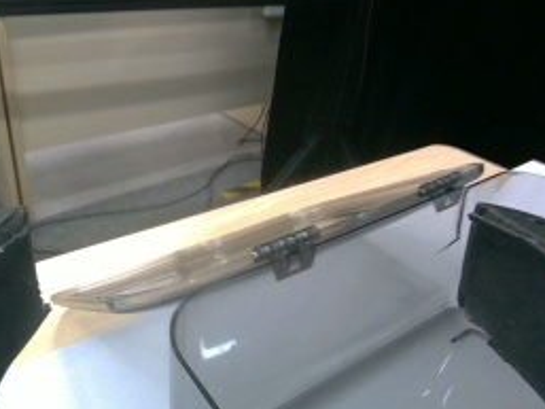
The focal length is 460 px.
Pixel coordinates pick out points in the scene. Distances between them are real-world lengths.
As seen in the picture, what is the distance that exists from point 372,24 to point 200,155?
90.7 centimetres

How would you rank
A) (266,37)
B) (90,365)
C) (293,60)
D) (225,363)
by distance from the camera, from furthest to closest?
1. (266,37)
2. (293,60)
3. (90,365)
4. (225,363)

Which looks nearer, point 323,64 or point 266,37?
point 323,64

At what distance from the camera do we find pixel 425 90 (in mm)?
1367

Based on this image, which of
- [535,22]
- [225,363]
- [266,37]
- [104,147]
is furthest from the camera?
[104,147]

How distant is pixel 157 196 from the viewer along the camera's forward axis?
1.64 m

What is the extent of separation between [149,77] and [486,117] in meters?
0.96

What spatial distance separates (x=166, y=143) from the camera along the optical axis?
1.98m

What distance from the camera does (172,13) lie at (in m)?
1.36

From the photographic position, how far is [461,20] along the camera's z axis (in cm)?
123.1

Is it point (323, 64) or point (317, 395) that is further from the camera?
point (323, 64)

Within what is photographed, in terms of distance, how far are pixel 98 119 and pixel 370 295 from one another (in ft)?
4.32

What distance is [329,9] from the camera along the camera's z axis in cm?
127.1

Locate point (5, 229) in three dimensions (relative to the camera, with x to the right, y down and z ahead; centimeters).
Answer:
(-4.7, 0.5, 7.5)

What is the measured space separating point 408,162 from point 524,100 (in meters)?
0.78

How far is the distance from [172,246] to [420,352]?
0.19 m

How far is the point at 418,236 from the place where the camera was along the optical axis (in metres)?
0.24

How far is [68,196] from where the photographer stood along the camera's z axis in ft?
5.03

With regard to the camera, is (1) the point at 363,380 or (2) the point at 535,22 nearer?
(1) the point at 363,380

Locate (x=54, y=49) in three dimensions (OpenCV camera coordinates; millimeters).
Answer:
(-598, -426, 1179)

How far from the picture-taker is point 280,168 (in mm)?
1510

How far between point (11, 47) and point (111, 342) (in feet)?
3.78

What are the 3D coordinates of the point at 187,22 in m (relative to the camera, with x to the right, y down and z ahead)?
(-0.268, -0.574, 1.414)
